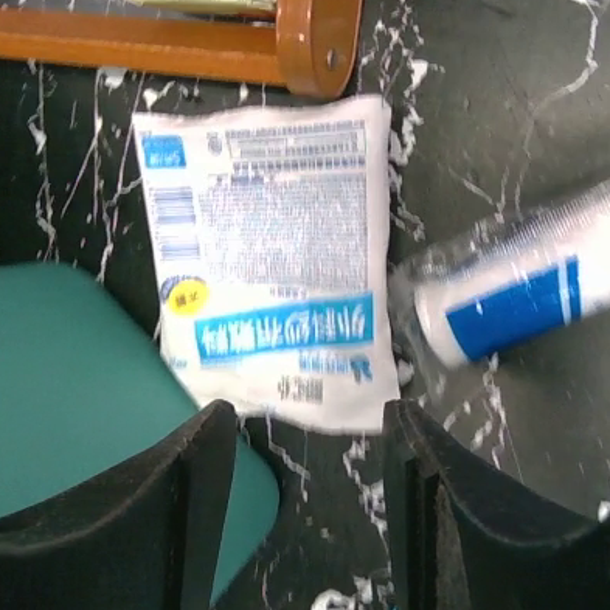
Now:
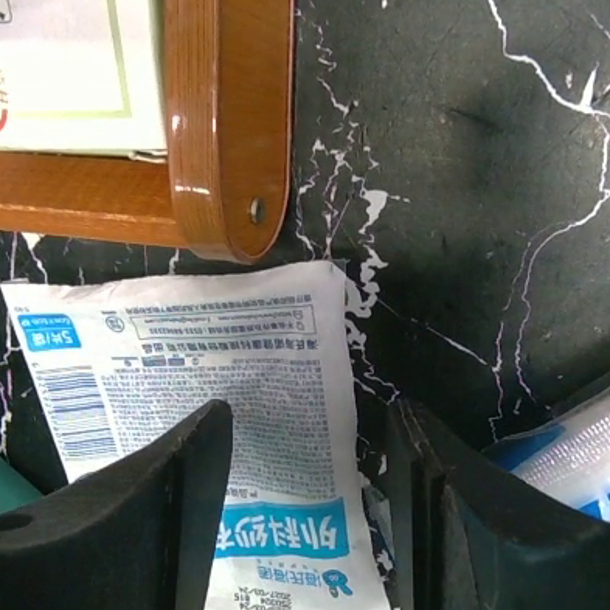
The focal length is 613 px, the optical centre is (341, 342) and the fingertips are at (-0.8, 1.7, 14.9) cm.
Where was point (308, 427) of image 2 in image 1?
[352, 229]
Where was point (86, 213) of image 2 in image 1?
[207, 52]
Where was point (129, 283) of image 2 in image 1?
[231, 113]
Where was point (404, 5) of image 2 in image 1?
out of view
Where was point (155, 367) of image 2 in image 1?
[240, 183]
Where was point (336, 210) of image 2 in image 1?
[388, 76]
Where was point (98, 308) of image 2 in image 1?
[205, 130]
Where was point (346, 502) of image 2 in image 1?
[375, 294]
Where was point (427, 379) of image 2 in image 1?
[446, 213]
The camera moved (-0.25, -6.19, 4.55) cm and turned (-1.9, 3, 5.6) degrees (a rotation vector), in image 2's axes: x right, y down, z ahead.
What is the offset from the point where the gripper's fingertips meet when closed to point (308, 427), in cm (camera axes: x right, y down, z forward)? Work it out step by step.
Same point in image 1: (352, 229)
Lens distortion: small
Without the rotation = (352, 229) rotated by (1.9, -3, -5.6) degrees = (308, 209)
Parallax in y = 209 - 427 = -218 px
Pixels from centre = 209 - 342 = -133 px
Depth = (focal length × move down - pixels from centre × move ahead) / parallax = (613 × (-6.19) - (-133) × 4.55) / (-218) = (-3794.47 - (-605.15)) / (-218) = -3189.32 / (-218) = 14.6 cm
Right of the camera = (x - centre x) × depth / focal length = (308 - 341) × 14.6 / 613 = -0.8 cm
Down from the camera = (y - centre y) × depth / focal length = (427 - 342) × 14.6 / 613 = 2.0 cm
Offset = (right, down, depth) - fingertips = (-0.8, 2.0, 14.6) - (-0.8, 1.7, 14.9) = (0.0, 0.3, -0.3) cm
Would the fingertips close on that exact spot? yes
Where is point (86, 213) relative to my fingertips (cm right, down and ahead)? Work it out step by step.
Same point in image 1: (207, 52)
Lens distortion: small
Without the rotation = (207, 52) rotated by (1.9, -3, -5.6) degrees = (141, 39)
Parallax in y = 39 - 213 = -174 px
Pixels from centre = 39 - 342 = -303 px
Depth = (focal length × move down - pixels from centre × move ahead) / parallax = (613 × (-6.19) - (-303) × 4.55) / (-174) = (-3794.47 - (-1378.65)) / (-174) = -2415.82 / (-174) = 13.9 cm
Right of the camera = (x - centre x) × depth / focal length = (86 - 341) × 13.9 / 613 = -5.8 cm
Down from the camera = (y - centre y) × depth / focal length = (213 - 342) × 13.9 / 613 = -2.9 cm
Offset = (right, down, depth) - fingertips = (-5.8, -2.9, 13.9) - (-0.8, 1.7, 14.9) = (-5.0, -4.6, -1.0) cm
Would the fingertips close on that exact spot? no
